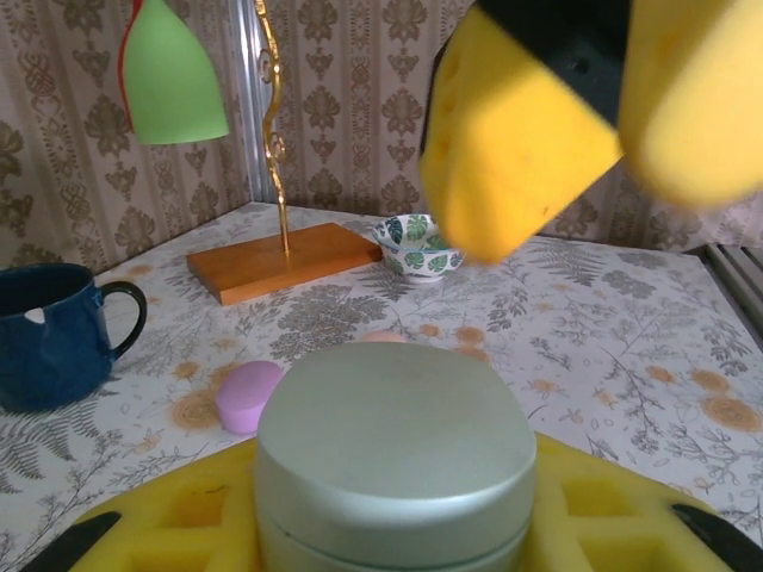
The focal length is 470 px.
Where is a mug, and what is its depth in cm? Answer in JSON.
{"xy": [54, 334], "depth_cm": 32.0}
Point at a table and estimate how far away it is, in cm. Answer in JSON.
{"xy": [620, 346], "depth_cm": 42.9}
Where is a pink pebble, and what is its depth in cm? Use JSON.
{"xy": [249, 396], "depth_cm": 32.4}
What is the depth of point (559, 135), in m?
0.12
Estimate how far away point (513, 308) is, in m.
0.49
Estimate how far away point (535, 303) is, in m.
0.50
